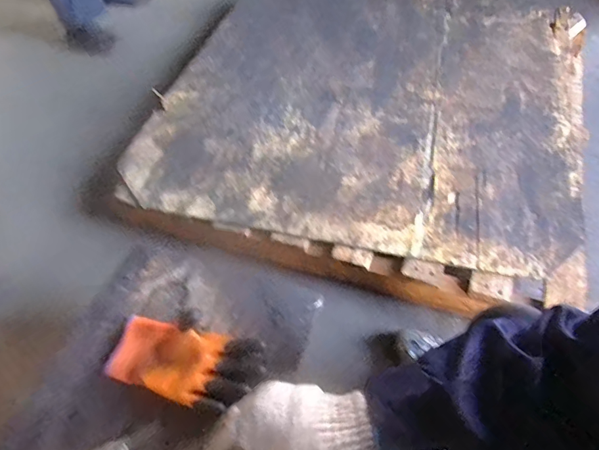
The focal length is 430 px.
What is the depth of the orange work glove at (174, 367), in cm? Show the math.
Edge pixels: (114, 348), (262, 380)
Real span ≈ 21.1 cm
Span in pixels = sqrt((262 - 114)^2 + (380 - 348)^2) = 151 px
Depth = focal length * real span / span in pixels = 430 * 21.1 / 151 = 60.1 cm
